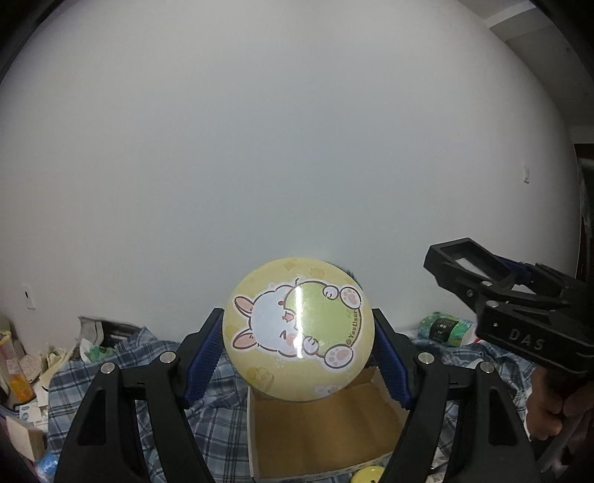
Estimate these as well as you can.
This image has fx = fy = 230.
Estimate the camera's range to the blue plaid cloth at pixel <219, 409>.
A) 439 mm
B) 302 mm
C) 926 mm
D) 637 mm
B)
how far away is the open cardboard box at pixel <323, 431> from the camera in this shot
A) 75 mm
B) 116 mm
C) 278 mm
D) 180 mm
C)
Estimate the camera's range to the green packet at pixel <444, 327>.
A) 950 mm
B) 459 mm
C) 661 mm
D) 319 mm
B)
Estimate the distance between the camera and the cartoon rabbit lid at pixel <297, 329>.
A) 153 mm
B) 89 mm
B)
How far does the surface at <395, 386> lie from the point of view of this shot?
A) 717 mm
B) 149 mm
C) 68 mm
D) 327 mm
C)
Say which is nearer to the lens: the surface at <410, 102> or the surface at <402, 371>.
A) the surface at <402, 371>
B) the surface at <410, 102>
A)
What's farther from the viewpoint: the surface at <462, 176> or the surface at <250, 69>?
A) the surface at <462, 176>
B) the surface at <250, 69>
A)
